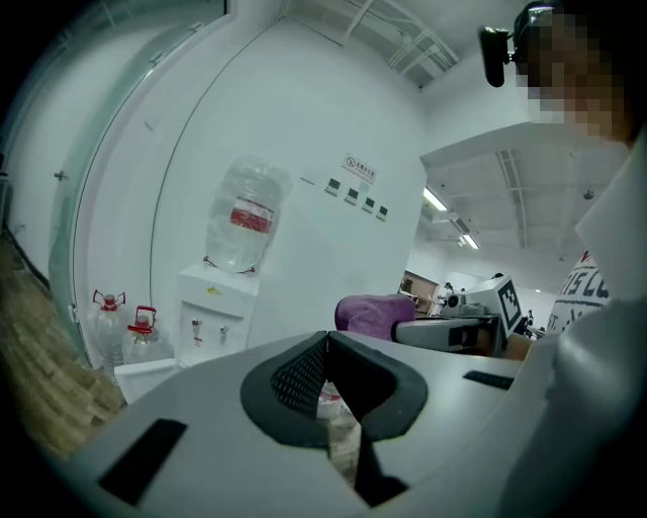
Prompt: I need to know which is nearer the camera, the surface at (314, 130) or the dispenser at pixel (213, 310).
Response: The dispenser at pixel (213, 310), it seems.

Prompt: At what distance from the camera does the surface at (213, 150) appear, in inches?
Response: Depth: 22.4 in.

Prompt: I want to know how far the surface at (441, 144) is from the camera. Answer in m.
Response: Estimated at 0.831 m.

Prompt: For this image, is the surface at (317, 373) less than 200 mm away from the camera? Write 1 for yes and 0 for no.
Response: 1

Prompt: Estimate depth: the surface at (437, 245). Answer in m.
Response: 4.260 m.

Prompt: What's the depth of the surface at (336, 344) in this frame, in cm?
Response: About 9.2 cm from the camera.

